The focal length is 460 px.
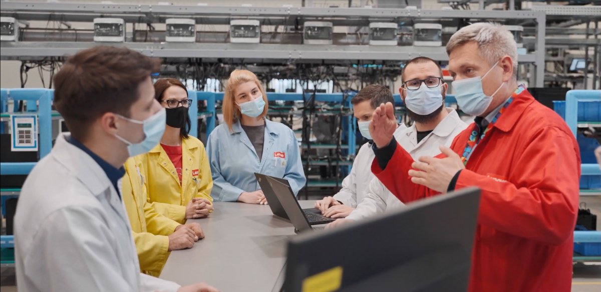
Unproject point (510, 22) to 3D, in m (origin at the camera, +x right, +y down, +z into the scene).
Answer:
(2.73, -1.61, 5.98)

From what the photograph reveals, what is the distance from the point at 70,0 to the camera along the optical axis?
7586 millimetres

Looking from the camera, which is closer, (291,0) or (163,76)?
(163,76)

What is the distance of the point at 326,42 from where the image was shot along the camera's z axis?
535 centimetres

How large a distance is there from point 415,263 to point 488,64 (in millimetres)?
957

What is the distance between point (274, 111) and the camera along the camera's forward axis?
5.88 m

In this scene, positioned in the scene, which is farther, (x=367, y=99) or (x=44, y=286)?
(x=367, y=99)

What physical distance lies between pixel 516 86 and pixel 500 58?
11 centimetres

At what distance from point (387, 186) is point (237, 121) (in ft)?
5.09

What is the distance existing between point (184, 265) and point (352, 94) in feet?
13.1

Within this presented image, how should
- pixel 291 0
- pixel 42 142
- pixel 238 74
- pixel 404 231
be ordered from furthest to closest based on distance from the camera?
pixel 291 0
pixel 42 142
pixel 238 74
pixel 404 231

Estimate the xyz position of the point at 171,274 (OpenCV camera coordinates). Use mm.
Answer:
(-429, 428, 1534)

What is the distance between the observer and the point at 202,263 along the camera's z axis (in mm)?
1643

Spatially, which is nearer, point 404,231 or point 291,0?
point 404,231

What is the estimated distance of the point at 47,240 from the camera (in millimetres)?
973

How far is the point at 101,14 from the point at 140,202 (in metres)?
4.28

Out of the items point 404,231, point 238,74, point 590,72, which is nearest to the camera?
point 404,231

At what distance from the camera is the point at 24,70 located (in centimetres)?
609

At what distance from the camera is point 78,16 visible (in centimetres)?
558

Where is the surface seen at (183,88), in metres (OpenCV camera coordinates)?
(-0.64, -0.31, 2.52)

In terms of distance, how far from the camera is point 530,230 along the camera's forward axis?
1.14m

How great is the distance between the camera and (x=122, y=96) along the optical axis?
3.62 ft

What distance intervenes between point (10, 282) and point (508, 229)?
13.9 feet
